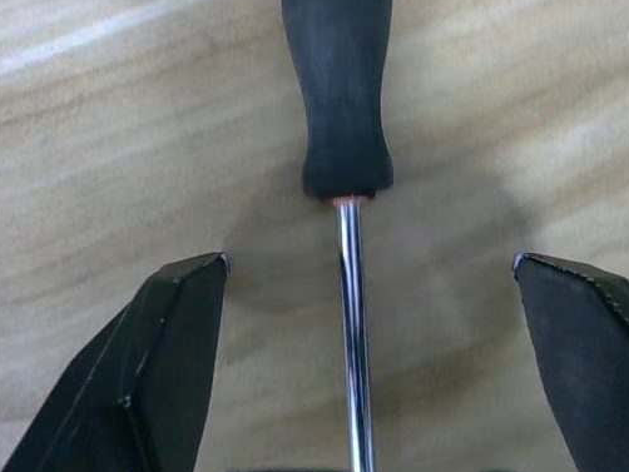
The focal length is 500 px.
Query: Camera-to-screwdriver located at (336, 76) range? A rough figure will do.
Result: 94 mm
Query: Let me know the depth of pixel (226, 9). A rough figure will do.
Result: 112 mm
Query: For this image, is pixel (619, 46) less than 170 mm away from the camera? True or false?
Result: true
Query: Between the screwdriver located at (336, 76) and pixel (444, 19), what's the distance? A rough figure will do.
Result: 38 mm
